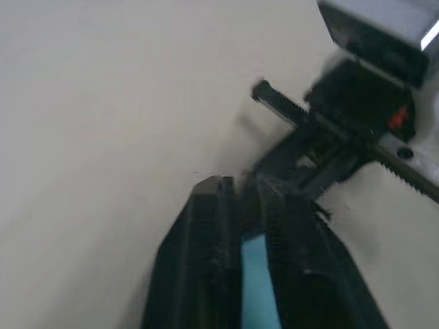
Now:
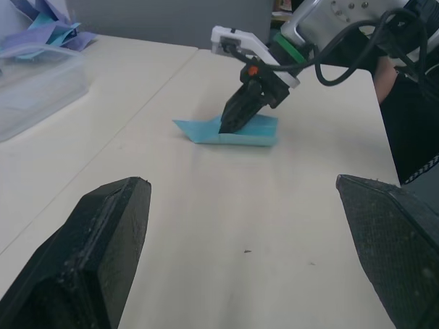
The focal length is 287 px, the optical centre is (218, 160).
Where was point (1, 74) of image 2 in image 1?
out of view
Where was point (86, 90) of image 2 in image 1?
out of view
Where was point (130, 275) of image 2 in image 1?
on the gripper
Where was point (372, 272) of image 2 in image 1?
on the gripper
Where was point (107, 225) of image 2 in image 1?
on the gripper
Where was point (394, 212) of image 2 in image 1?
on the gripper
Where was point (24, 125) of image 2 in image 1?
out of view
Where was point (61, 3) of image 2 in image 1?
out of view
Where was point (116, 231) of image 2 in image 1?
on the gripper
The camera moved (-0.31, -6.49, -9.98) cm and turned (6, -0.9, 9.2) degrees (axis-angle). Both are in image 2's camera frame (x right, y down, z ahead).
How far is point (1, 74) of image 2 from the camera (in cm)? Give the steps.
Match in image 1: out of view, so can't triangulate
Depth by eye: about 52.2 cm
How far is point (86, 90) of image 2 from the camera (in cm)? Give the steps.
Match in image 1: out of view, so can't triangulate
Depth by eye: about 51.3 cm
